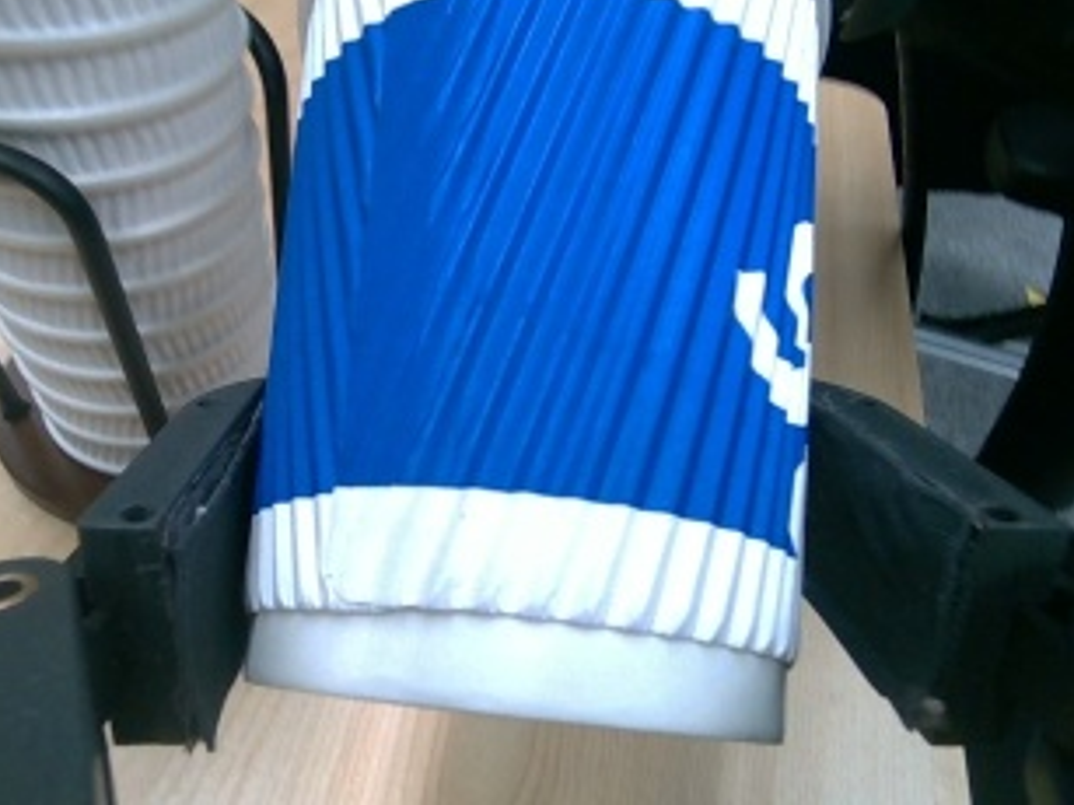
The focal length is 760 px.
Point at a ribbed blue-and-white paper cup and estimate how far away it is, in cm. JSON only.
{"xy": [523, 558], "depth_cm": 5.8}
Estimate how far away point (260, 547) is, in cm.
6.9
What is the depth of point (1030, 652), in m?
0.065
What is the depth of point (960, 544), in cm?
6.6
